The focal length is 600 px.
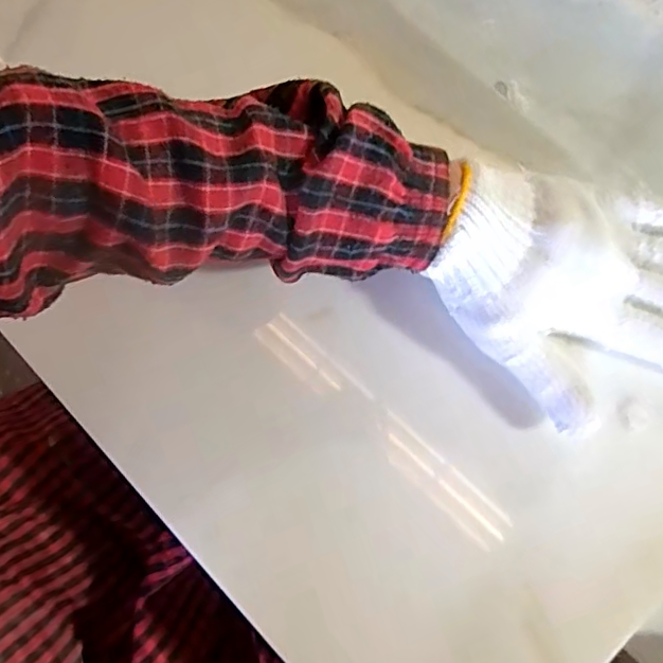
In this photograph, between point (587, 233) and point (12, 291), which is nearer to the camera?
point (12, 291)

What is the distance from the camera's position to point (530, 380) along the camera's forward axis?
30.7cm

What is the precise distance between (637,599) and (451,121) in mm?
273

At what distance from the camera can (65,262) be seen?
239mm

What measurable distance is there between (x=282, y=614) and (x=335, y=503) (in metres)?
0.061

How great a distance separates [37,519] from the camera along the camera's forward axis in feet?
1.311

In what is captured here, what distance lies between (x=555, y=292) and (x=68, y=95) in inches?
9.23

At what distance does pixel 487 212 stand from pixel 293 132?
0.101 meters

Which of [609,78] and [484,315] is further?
[609,78]

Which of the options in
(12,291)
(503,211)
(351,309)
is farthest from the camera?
(351,309)

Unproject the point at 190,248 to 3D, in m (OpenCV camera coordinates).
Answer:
(-0.057, -0.034, 0.239)

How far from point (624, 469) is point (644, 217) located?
13.3 centimetres

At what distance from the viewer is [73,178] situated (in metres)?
0.205

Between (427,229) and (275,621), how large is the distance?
0.215 meters

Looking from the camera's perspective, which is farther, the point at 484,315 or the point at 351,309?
the point at 351,309

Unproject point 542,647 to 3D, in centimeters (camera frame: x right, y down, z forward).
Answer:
(10.4, 15.3, 31.0)

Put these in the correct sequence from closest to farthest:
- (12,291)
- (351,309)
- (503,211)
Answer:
(12,291), (503,211), (351,309)

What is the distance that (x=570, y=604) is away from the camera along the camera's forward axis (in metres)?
0.312

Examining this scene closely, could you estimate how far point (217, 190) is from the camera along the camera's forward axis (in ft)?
0.748

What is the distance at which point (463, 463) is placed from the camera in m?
0.333

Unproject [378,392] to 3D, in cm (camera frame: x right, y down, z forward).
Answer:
(2.6, 3.2, 34.2)

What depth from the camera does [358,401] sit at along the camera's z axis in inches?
13.50

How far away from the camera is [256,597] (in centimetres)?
32.5
